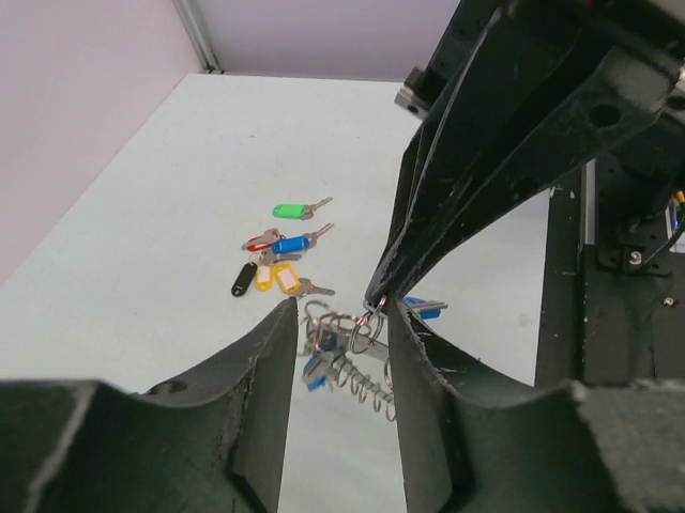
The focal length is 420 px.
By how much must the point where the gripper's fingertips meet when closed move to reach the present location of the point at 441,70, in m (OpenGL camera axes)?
(0.039, 0.092, -0.014)

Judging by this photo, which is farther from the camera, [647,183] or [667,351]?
[647,183]

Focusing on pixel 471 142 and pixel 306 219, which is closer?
pixel 471 142

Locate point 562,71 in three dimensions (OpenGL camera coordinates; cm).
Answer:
(6.1, 5.3, -11.7)

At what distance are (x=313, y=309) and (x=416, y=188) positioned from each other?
333 millimetres

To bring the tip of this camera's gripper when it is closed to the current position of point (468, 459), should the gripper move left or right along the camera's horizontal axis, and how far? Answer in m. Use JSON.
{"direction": "right", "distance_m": 0.019}

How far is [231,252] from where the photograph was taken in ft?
1.814

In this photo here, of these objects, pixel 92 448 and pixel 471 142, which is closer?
pixel 92 448

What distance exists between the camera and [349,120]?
2.240ft

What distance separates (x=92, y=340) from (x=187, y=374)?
1.662 ft

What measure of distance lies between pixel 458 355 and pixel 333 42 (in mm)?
809

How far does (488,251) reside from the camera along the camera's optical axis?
498mm

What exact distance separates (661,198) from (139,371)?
60.6 cm

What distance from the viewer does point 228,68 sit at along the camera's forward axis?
0.903 m

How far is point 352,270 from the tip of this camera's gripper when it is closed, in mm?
360

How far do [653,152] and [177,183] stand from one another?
0.612 m

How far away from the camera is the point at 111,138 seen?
69.7cm

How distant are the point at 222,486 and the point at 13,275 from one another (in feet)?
2.239

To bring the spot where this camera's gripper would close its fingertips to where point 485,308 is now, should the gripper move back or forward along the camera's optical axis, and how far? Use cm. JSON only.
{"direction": "forward", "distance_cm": 30.7}

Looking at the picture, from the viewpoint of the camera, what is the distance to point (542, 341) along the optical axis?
1.417 ft

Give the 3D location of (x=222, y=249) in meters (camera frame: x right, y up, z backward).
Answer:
(-0.166, 0.014, -0.559)

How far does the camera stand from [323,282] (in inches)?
19.86

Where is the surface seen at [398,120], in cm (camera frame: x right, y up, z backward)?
(8.4, 22.2, -66.4)

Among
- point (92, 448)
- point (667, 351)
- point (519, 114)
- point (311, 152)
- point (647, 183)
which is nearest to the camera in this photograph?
point (92, 448)

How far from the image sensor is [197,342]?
482 mm

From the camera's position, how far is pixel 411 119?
660mm

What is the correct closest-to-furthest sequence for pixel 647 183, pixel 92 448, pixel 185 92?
1. pixel 92 448
2. pixel 647 183
3. pixel 185 92
